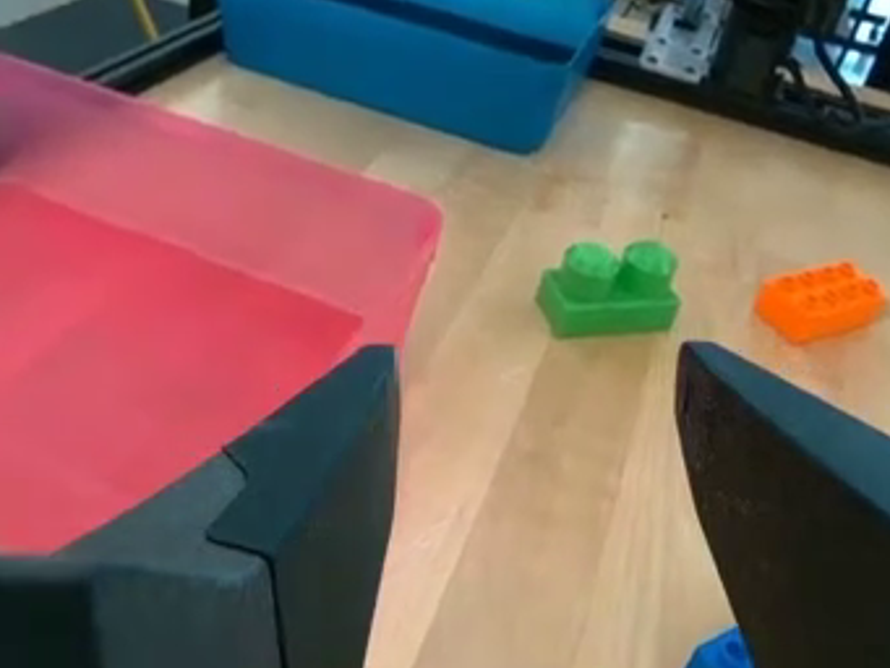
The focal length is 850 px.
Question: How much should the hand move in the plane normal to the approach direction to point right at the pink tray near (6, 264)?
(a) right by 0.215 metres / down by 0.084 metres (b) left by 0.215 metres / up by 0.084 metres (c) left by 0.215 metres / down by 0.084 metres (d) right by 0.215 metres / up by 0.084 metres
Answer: c

